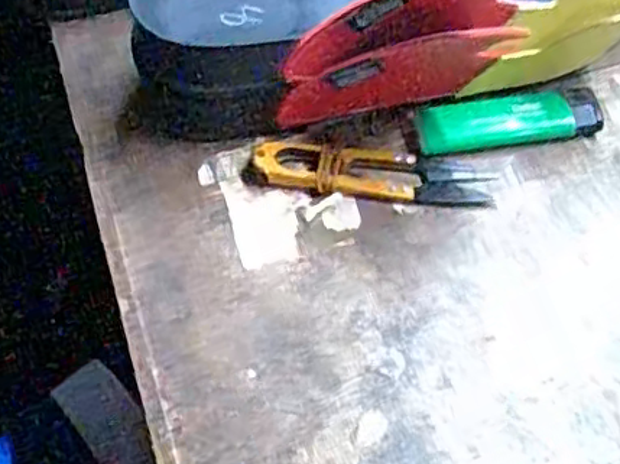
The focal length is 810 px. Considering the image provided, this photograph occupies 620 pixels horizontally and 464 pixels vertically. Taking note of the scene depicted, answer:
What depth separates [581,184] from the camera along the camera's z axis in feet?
1.113

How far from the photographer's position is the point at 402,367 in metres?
0.298

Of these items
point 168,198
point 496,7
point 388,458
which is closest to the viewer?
point 388,458

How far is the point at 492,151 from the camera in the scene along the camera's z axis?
1.140 ft

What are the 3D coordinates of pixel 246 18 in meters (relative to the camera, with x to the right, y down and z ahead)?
(-0.027, -0.090, 0.344)

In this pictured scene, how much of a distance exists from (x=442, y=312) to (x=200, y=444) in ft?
0.338

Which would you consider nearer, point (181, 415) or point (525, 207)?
point (181, 415)

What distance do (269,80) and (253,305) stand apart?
0.091 metres

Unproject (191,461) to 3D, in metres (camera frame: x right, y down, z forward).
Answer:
(-0.042, 0.081, 0.284)

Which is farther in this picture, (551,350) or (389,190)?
(389,190)

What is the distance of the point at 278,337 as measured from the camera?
1.012 ft

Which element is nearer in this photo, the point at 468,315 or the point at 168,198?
the point at 468,315

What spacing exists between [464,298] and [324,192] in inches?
2.93

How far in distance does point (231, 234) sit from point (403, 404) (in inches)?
3.96

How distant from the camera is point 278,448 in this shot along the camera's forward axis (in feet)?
0.934

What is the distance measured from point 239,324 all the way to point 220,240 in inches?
1.56

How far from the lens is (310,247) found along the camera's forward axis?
330mm

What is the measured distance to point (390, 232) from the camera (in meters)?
0.332

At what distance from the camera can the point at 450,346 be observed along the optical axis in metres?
0.302

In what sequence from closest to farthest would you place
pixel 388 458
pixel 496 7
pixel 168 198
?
pixel 388 458 < pixel 496 7 < pixel 168 198

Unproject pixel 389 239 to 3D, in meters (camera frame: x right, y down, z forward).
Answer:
(0.033, 0.003, 0.331)

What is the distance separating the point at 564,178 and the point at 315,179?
0.107m

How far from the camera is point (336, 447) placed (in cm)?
28.4
